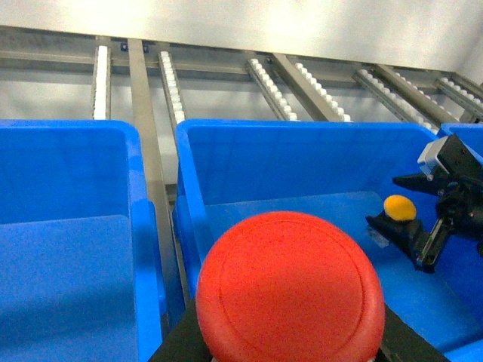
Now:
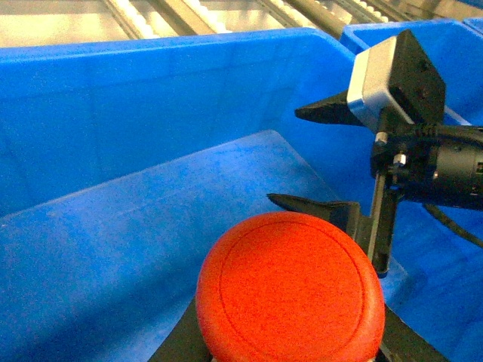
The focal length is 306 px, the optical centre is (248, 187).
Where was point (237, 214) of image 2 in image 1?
hidden
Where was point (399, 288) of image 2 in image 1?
[469, 336]
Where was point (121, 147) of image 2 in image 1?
[274, 180]
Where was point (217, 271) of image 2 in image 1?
on the gripper
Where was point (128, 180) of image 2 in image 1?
[269, 203]
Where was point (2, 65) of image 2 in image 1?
[246, 128]
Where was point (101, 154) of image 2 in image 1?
[262, 182]
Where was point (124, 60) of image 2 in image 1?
[297, 131]
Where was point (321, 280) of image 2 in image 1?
moved
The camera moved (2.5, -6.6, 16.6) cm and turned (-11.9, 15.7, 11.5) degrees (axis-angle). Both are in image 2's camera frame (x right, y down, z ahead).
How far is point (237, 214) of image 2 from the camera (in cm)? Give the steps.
Same point in image 1: hidden, so can't triangulate
Depth by eye: about 37.7 cm
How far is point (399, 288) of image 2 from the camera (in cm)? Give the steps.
Same point in image 1: (469, 336)
Lens distortion: small
With the camera's turn undone = (469, 336) rotated by (11.9, -15.7, -11.5) degrees = (366, 219)
Shift in y = 219 - 288 = -69 px
Pixels from centre = 219 - 187 = 32 px
Depth = (focal length * move down - pixels from centre * move ahead) / shift = (306 * (-6.6) - 32 * 16.6) / (-69) = (-2019.6 - 531.2) / (-69) = -2550.8 / (-69) = 37.0 cm
